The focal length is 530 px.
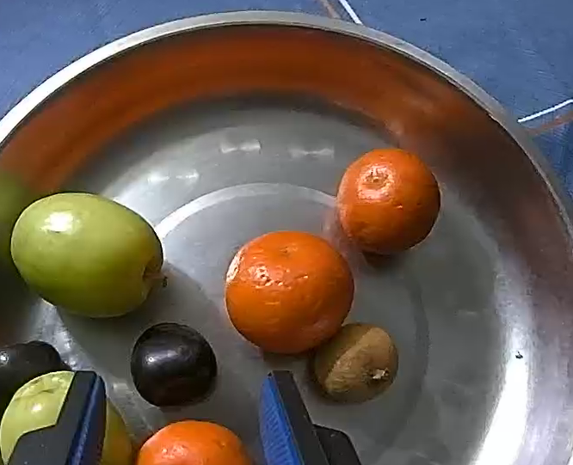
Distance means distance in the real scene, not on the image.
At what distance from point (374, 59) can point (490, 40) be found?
96mm

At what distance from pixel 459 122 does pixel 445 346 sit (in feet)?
0.28

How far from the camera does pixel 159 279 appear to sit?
0.17m

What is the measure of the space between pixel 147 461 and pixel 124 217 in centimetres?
7.3

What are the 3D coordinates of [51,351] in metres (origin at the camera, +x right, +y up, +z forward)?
(-0.075, -0.039, 0.155)

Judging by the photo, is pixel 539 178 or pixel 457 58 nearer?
pixel 539 178

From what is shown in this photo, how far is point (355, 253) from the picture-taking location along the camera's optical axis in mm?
195

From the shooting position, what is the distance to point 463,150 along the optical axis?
0.20 m

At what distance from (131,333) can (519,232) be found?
0.15 meters

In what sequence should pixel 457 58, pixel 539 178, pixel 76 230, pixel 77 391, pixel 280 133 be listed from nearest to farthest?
pixel 77 391 < pixel 76 230 < pixel 539 178 < pixel 280 133 < pixel 457 58

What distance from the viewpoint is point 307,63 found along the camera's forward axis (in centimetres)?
20.1

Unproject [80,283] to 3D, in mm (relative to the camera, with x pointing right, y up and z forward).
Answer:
(-60, -15, 147)

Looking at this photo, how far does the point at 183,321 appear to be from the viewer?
17.9cm

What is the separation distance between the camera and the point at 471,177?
0.20m

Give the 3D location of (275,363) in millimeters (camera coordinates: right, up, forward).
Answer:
(-3, -44, 177)

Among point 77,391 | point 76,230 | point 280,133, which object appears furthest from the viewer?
point 280,133

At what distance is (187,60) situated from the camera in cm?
19.2

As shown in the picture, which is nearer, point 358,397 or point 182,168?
point 358,397

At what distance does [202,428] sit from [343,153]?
11.8 centimetres

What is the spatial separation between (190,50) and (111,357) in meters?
0.12

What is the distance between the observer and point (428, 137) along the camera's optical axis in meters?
0.20

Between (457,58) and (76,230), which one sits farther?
(457,58)

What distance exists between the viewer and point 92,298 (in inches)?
5.92
